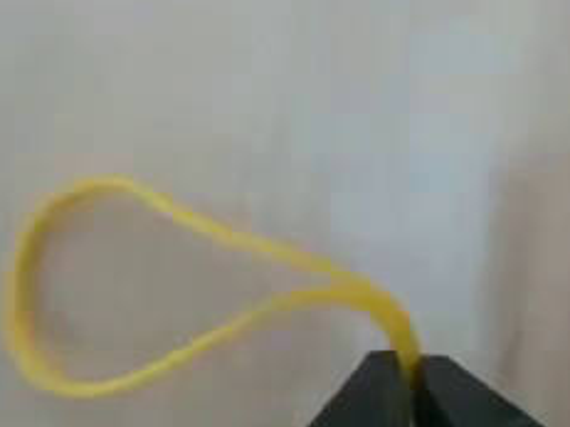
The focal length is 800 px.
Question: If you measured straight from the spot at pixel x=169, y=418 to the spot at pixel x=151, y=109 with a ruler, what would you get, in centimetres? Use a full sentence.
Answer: The spot at pixel x=169, y=418 and the spot at pixel x=151, y=109 sit about 4.9 cm from each other.

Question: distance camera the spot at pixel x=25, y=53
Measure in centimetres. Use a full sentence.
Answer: The distance between the lens and the spot at pixel x=25, y=53 is 13.0 cm.

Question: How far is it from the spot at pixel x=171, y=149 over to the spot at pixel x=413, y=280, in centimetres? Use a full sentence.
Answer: The distance separating the spot at pixel x=171, y=149 and the spot at pixel x=413, y=280 is roughly 4.4 cm.

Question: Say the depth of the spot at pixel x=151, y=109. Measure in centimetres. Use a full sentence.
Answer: The image puts the spot at pixel x=151, y=109 at a depth of 13.0 cm.

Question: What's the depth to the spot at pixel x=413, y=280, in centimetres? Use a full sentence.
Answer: The estimated depth of the spot at pixel x=413, y=280 from the camera is 12.8 cm.

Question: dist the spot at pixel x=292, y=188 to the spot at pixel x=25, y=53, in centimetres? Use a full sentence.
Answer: The segment joining the spot at pixel x=292, y=188 and the spot at pixel x=25, y=53 has a length of 4.7 cm.

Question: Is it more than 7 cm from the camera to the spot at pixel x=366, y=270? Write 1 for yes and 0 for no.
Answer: 1

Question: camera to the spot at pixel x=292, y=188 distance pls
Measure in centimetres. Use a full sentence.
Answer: The camera sees the spot at pixel x=292, y=188 at a depth of 12.9 cm.

